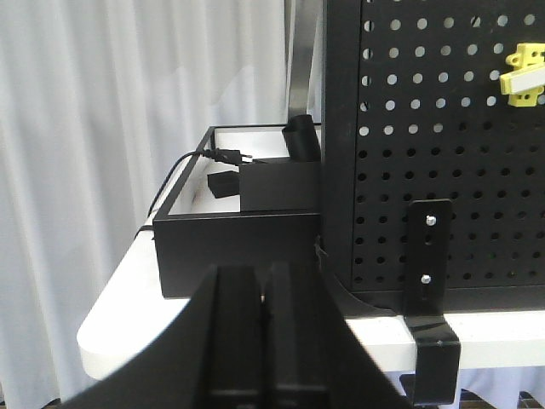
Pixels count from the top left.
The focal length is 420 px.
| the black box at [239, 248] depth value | 337 millimeters. |
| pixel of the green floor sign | Green floor sign not found. |
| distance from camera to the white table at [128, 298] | 359 millimeters. |
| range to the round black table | No round black table in view. |
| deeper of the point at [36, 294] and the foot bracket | The point at [36, 294]. |
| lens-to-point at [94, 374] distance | 306 millimeters. |
